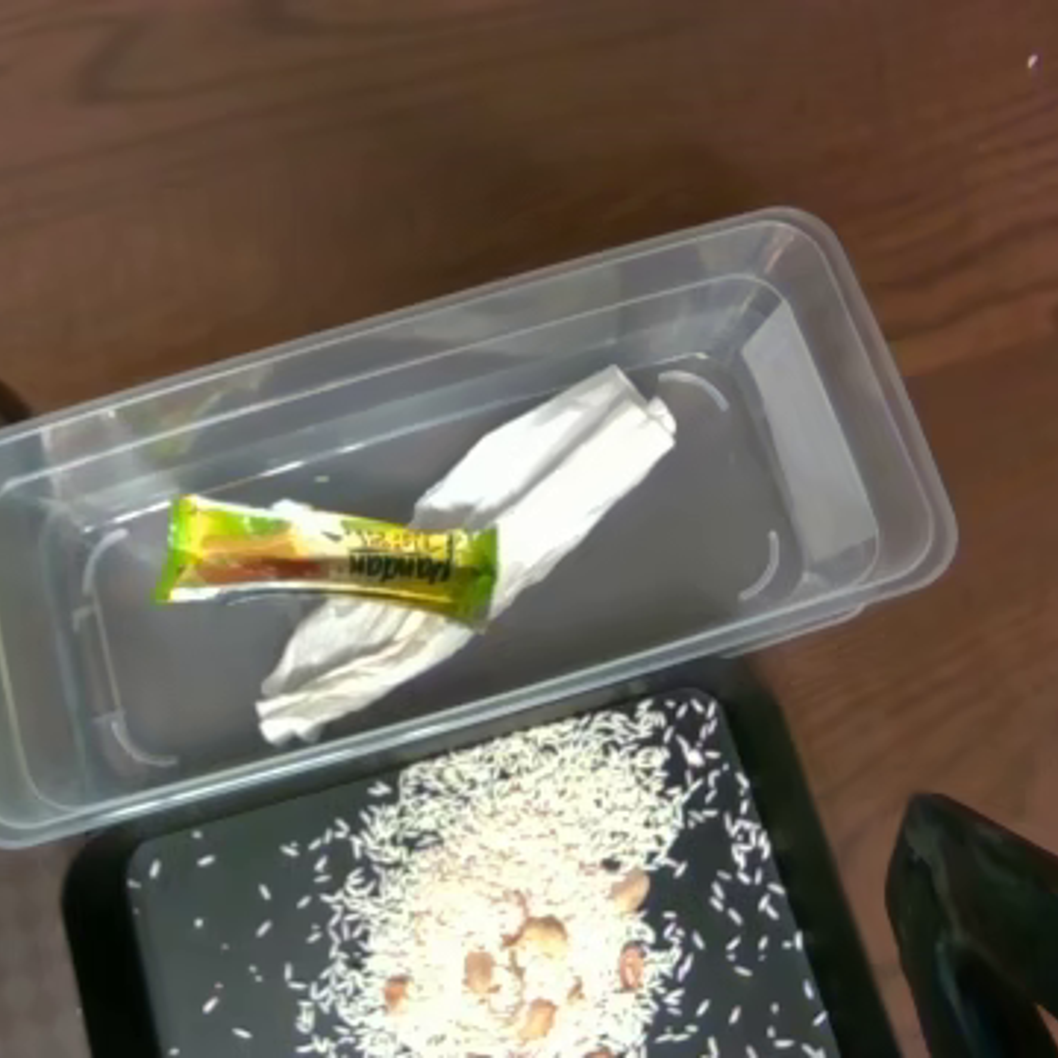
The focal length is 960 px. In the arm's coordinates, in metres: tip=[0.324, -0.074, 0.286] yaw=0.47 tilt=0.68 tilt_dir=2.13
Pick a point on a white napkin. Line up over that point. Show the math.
White napkin: pixel (548, 471)
Spot straight below the gripper: (464, 791)
Gap right in the picture ≈ 0.035 m
Gap up in the picture ≈ 0.124 m
Picture right, in the arm's axes = (cos(yaw), sin(yaw)) = (cos(0.47), sin(0.47)) = (0.892, 0.453)
Picture up, in the arm's axes = (-sin(yaw), cos(yaw)) = (-0.453, 0.892)
Move = gap right · picture right + gap up · picture up = 0.035 · (0.892, 0.453) + 0.124 · (-0.453, 0.892) = (-0.025, 0.126) m
Target = tip + move = (0.324, -0.074) + (-0.025, 0.126) = (0.299, 0.052) m
Distance to move = √((-0.025)² + 0.126²) = 0.128 m
Already lined up (within 0.02 m)? 0.128 ≥ 0.02, so no
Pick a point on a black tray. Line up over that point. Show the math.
Black tray: pixel (98, 909)
Spot straight below the gripper: (464, 791)
Gap right in the picture ≈ -0.143 m
Gap up in the picture ≈ -0.046 m
Picture right, in the arm's axes = (cos(yaw), sin(yaw)) = (cos(0.47), sin(0.47)) = (0.892, 0.453)
Picture up, in the arm's axes = (-sin(yaw), cos(yaw)) = (-0.453, 0.892)
Move = gap right · picture right + gap up · picture up = -0.143 · (0.892, 0.453) + (-0.046) · (-0.453, 0.892) = (-0.107, -0.106) m
Target = tip + move = (0.324, -0.074) + (-0.107, -0.106) = (0.217, -0.180) m
Distance to move = √((-0.107)² + (-0.106)²) = 0.151 m
Already lined up (within 0.02 m)? 0.151 ≥ 0.02, so no
